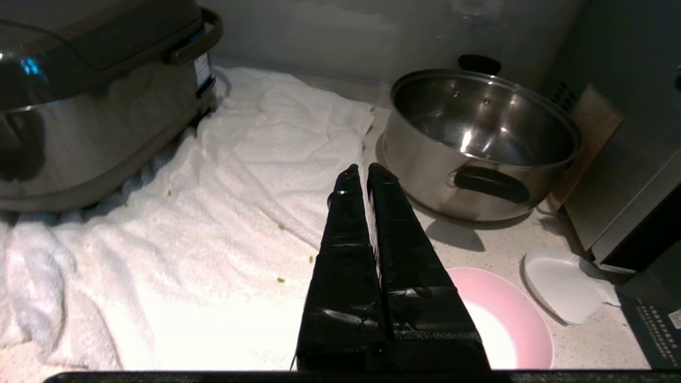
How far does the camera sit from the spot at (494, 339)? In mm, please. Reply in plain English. Approximately 328mm.
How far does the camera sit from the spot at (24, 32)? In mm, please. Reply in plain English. Approximately 252mm.
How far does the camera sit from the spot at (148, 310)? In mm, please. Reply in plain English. Approximately 302mm.
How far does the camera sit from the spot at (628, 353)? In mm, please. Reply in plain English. Approximately 337mm.
